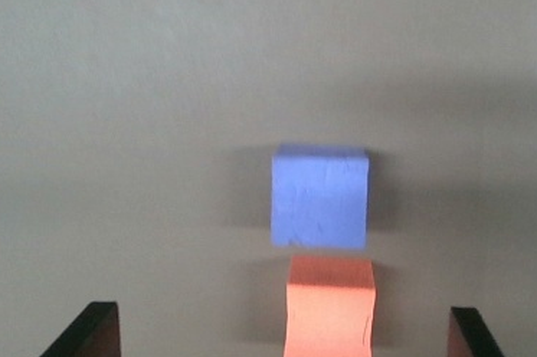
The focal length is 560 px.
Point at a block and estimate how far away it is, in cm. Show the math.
Location: (317, 179)
Opposite edges: (273, 195), (366, 197)
Span in pixels = √((366 - 273)² + (197 - 195)²) = 93 px
True span ≈ 6.0 cm
Depth = focal length × true span / span in pixels = 560 × 6.0 / 93 = 36.1 cm
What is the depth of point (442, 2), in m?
0.401
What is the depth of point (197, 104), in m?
0.415
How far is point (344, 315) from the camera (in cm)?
37.3
